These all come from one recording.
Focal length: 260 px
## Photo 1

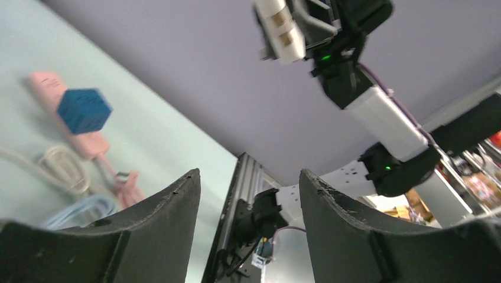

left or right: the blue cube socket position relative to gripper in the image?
Left.
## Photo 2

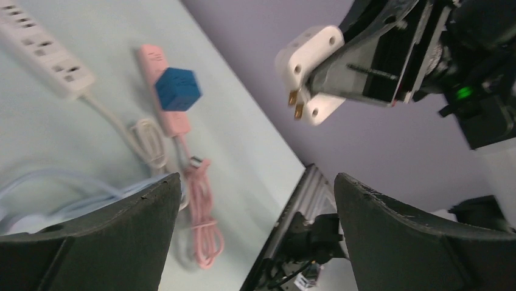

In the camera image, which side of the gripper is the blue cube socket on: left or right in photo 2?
Left.
